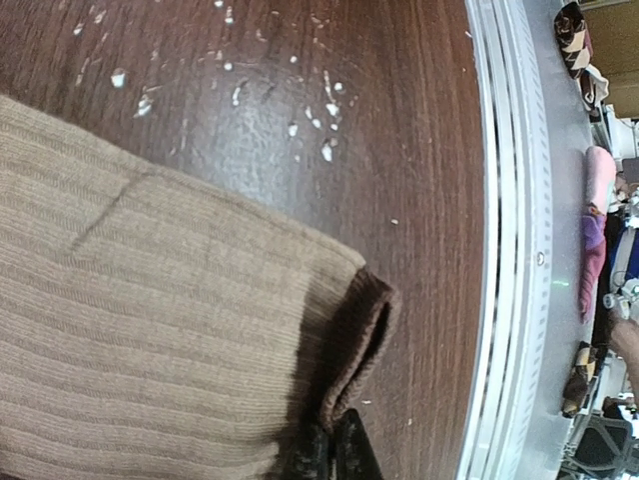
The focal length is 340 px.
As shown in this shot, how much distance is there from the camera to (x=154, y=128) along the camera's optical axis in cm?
6.6

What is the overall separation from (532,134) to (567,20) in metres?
0.307

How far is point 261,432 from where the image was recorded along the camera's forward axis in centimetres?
8.4

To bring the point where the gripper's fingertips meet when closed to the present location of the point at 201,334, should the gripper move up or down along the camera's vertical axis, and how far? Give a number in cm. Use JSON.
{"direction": "up", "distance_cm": 3.4}

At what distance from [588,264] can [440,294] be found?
34.8cm

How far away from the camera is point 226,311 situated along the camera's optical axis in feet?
0.249

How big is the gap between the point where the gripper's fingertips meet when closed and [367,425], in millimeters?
26

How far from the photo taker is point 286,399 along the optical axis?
0.088 meters

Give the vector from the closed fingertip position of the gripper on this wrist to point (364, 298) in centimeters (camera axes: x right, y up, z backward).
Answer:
(1.0, 3.8, -1.0)

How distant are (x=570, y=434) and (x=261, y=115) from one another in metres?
0.781

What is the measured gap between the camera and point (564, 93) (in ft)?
1.045

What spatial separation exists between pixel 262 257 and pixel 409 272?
62mm

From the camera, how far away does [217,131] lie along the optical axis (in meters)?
0.075

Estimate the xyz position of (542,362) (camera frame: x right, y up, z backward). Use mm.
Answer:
(192, -100, -248)

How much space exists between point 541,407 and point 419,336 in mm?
263

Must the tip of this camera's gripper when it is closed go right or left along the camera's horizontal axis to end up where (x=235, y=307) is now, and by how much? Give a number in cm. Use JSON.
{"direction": "left", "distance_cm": 2.3}

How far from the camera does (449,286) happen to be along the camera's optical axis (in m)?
0.141

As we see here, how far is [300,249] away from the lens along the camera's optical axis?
0.291 ft

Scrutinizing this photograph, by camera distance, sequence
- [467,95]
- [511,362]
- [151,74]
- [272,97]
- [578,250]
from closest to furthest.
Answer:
1. [151,74]
2. [272,97]
3. [467,95]
4. [511,362]
5. [578,250]

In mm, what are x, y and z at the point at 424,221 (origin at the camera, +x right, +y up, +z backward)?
(38, 11, -128)

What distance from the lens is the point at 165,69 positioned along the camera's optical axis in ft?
0.216

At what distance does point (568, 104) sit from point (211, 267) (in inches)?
18.41

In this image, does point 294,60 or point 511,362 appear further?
point 511,362

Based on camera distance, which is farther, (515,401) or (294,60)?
(515,401)

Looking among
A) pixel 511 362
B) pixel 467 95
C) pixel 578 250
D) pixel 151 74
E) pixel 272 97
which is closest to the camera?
pixel 151 74

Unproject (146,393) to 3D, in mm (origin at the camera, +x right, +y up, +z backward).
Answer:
(-41, -32, -64)

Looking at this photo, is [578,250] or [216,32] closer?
[216,32]
